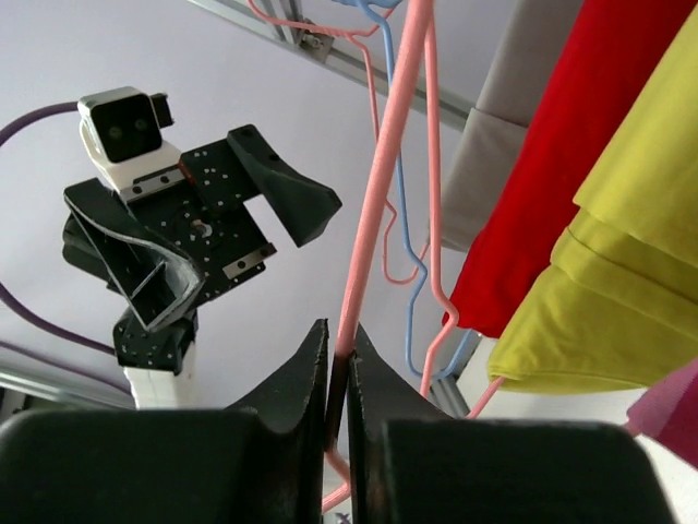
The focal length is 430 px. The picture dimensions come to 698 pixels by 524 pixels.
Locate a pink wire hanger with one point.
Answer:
[382,186]

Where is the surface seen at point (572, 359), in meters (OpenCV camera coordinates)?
(0.111, 0.047, 0.211)

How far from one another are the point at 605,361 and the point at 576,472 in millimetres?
215

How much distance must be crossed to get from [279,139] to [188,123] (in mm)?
141

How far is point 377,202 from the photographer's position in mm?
93

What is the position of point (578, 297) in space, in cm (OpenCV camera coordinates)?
(10.5, 1.4, 19.4)

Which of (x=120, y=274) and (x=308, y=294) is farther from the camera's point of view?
(x=308, y=294)

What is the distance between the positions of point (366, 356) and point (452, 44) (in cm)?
61.3

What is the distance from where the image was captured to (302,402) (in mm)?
78

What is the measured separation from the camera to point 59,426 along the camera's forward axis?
0.03 m

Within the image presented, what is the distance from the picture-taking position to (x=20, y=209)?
2.238 feet

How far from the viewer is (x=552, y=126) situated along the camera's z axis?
244mm

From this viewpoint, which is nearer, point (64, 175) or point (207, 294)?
point (207, 294)

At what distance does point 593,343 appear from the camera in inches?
8.11

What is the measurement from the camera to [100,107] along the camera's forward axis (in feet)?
0.89

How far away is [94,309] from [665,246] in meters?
0.83

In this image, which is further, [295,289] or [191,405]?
[295,289]

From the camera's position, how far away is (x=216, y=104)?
644 millimetres
